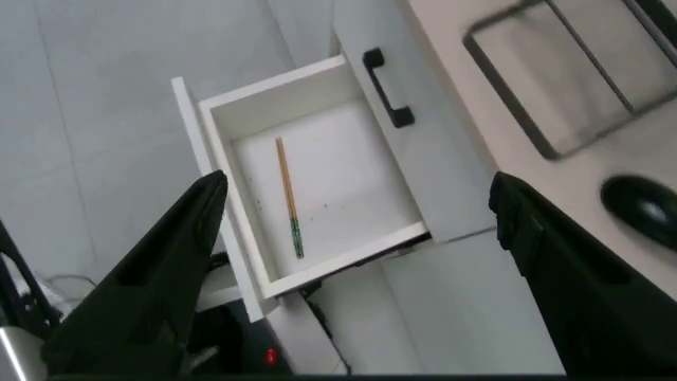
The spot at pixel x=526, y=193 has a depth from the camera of 10 centimetres.
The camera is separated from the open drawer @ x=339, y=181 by 67 centimetres.
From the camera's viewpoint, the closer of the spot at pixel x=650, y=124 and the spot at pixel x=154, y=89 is the spot at pixel x=650, y=124.
